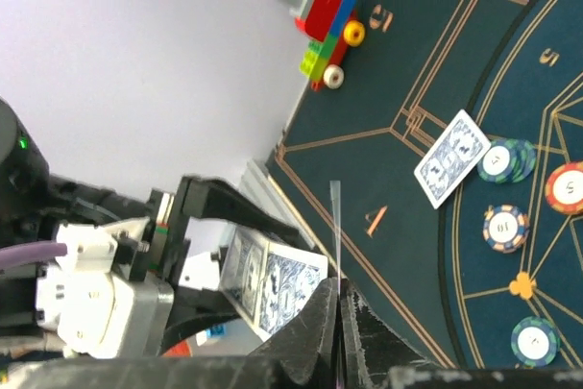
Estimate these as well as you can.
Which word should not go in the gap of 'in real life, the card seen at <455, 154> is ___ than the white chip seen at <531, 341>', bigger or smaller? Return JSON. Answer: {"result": "smaller"}
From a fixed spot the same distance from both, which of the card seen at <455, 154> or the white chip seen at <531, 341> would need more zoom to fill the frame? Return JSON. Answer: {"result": "the white chip"}
